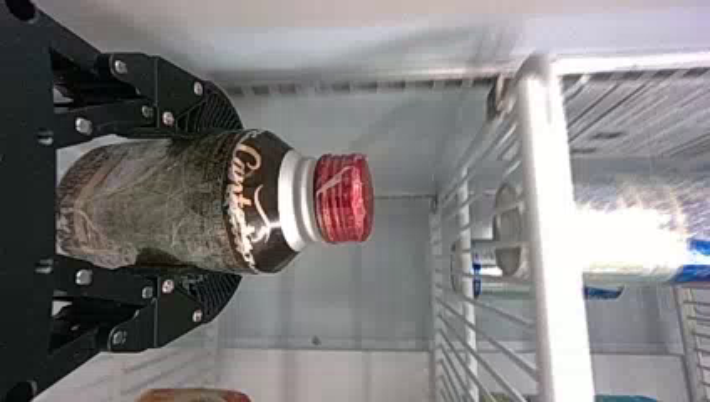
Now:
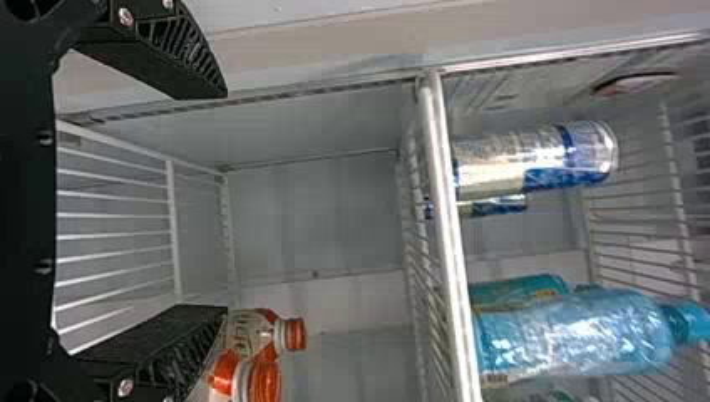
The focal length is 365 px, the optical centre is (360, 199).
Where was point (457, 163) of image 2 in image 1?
hidden
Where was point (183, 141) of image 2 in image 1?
hidden
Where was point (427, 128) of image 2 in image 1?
[529, 148]
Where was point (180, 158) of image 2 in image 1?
hidden
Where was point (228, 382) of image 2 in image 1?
out of view
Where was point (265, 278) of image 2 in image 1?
[253, 339]
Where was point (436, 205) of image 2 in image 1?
[537, 296]
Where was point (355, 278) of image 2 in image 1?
[366, 355]
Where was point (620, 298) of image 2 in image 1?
out of view
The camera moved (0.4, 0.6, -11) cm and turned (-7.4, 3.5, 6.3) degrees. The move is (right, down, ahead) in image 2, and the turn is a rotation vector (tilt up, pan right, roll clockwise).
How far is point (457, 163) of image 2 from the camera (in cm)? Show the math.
Match in image 1: hidden, so can't triangulate
Estimated depth ≈ 26.7 cm
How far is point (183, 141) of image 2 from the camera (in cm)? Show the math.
Match in image 1: hidden, so can't triangulate
Estimated depth ≈ 38.8 cm
